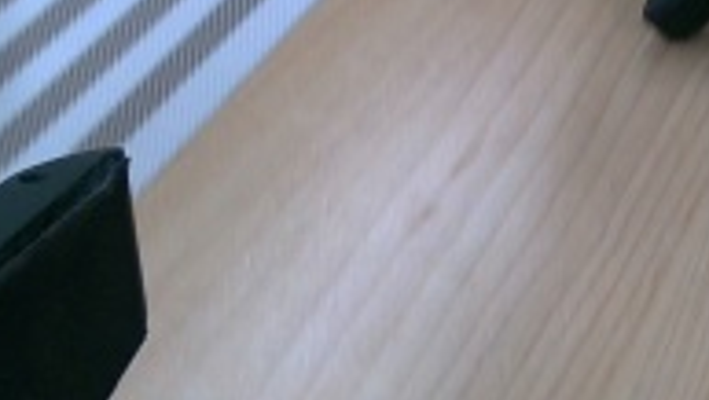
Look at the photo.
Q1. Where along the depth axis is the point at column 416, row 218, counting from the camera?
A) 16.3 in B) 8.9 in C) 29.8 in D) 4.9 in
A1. B)

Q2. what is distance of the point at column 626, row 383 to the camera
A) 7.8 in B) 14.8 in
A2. A)

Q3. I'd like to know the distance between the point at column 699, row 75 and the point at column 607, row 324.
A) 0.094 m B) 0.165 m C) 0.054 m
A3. A)

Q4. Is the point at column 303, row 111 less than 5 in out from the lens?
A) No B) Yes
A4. A)

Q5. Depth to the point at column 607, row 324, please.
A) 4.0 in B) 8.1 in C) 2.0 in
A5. B)

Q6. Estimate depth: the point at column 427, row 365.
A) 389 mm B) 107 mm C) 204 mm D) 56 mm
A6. C)

